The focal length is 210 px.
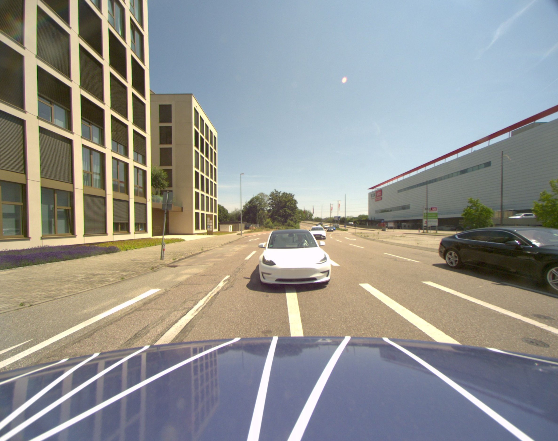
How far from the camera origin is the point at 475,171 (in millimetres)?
75699

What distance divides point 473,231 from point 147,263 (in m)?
49.0

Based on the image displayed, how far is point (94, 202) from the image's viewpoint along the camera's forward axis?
16.3 meters

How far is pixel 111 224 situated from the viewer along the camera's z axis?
694 inches

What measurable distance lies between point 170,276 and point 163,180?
3223cm

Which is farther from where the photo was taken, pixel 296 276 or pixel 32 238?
pixel 32 238

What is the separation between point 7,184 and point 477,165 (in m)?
106

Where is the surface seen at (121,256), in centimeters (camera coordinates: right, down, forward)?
(-917, 211, 1221)

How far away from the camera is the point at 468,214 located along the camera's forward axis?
38190mm

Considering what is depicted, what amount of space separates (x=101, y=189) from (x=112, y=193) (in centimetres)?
105

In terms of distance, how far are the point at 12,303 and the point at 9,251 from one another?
9.50m

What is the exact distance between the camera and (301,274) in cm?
501

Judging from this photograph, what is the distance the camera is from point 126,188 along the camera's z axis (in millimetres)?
19802

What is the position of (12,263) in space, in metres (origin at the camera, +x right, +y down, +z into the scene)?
(-10.02, 1.63, 7.81)

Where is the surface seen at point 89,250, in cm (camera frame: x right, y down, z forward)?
(-1099, 178, 1217)

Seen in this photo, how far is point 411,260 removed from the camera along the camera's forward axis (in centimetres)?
968

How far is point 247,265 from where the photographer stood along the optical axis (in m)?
9.22

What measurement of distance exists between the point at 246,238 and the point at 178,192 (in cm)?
1533

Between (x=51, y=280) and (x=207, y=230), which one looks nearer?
(x=51, y=280)

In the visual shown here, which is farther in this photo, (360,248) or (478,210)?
(478,210)

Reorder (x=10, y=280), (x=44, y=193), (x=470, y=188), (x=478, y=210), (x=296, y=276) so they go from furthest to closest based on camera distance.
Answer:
(x=470, y=188), (x=478, y=210), (x=44, y=193), (x=10, y=280), (x=296, y=276)

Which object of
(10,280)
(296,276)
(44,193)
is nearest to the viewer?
(296,276)

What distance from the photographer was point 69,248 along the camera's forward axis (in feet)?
41.5
